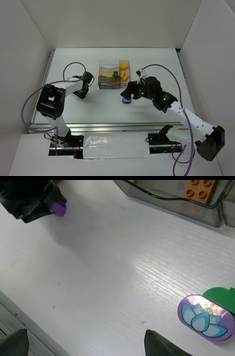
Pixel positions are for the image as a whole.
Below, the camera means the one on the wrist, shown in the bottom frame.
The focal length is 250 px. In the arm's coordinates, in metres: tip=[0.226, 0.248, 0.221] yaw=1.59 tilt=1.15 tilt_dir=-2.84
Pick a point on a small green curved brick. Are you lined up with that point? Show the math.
Small green curved brick: at (230, 301)
Spot straight below the gripper: (175, 345)
Gap right in the image ≈ 0.069 m
Gap up in the image ≈ 0.045 m
Image right, in the arm's axes = (cos(yaw), sin(yaw)) = (cos(1.59), sin(1.59)) = (-0.019, 1.000)
Image up, in the arm's axes = (-sin(yaw), cos(yaw)) = (-1.000, -0.019)
Move = gap right × image right + gap up × image up = 0.069 × (-0.019, 1.000) + 0.045 × (-1.000, -0.019) = (-0.046, 0.068) m
Goal = tip + move = (0.226, 0.248) + (-0.046, 0.068) = (0.180, 0.316) m
Distance to move = √((-0.046)² + 0.068²) = 0.082 m
Lined up (within 0.02 m)? 0.082 ≥ 0.02, so no
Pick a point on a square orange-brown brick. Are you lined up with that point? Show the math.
Square orange-brown brick: at (203, 181)
Spot straight below the gripper: (175, 345)
Gap right in the image ≈ 0.053 m
Gap up in the image ≈ 0.202 m
Image right, in the arm's axes = (cos(yaw), sin(yaw)) = (cos(1.59), sin(1.59)) = (-0.019, 1.000)
Image up, in the arm's axes = (-sin(yaw), cos(yaw)) = (-1.000, -0.019)
Move = gap right × image right + gap up × image up = 0.053 × (-0.019, 1.000) + 0.202 × (-1.000, -0.019) = (-0.203, 0.049) m
Goal = tip + move = (0.226, 0.248) + (-0.203, 0.049) = (0.023, 0.297) m
Distance to move = √((-0.203)² + 0.049²) = 0.209 m
Lined up (within 0.02 m)? 0.209 ≥ 0.02, so no
